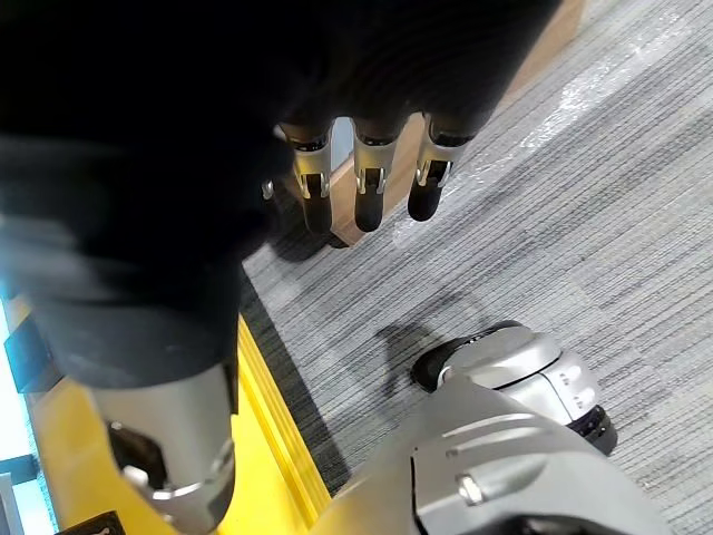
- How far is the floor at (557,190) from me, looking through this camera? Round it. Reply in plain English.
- 51 centimeters or so.
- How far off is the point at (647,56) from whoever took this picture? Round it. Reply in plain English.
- Depth: 50 centimeters.
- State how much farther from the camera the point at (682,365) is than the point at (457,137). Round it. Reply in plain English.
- The gap is 32 centimeters.
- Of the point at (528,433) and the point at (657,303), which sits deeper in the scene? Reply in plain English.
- That's the point at (657,303).
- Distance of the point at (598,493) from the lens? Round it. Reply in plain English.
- The point at (598,493) sits about 10 centimeters away.
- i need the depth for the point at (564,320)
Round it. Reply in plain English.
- 48 centimeters.
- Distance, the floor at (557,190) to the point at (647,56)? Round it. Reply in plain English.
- The distance is about 25 centimeters.
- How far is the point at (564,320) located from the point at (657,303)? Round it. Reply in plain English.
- 12 centimeters or so.
